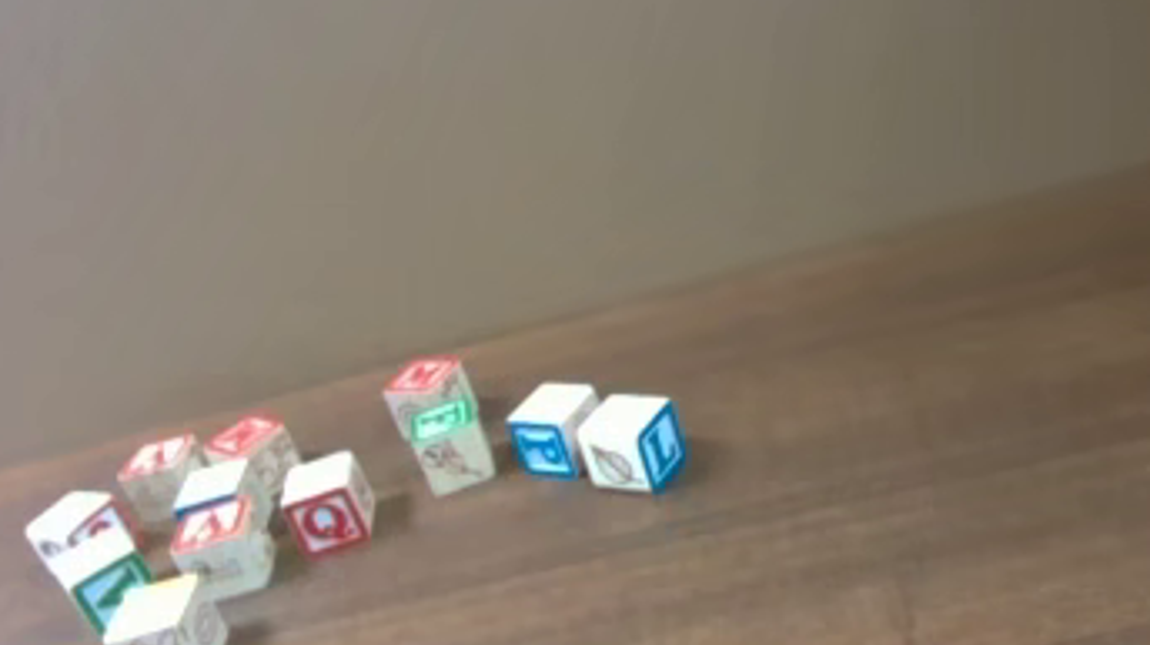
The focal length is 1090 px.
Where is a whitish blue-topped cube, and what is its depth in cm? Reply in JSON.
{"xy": [543, 422], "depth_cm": 47.3}
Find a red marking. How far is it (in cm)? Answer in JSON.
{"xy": [232, 446], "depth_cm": 52.3}
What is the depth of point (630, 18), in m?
0.565
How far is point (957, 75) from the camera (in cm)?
59.4
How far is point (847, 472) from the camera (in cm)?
43.4
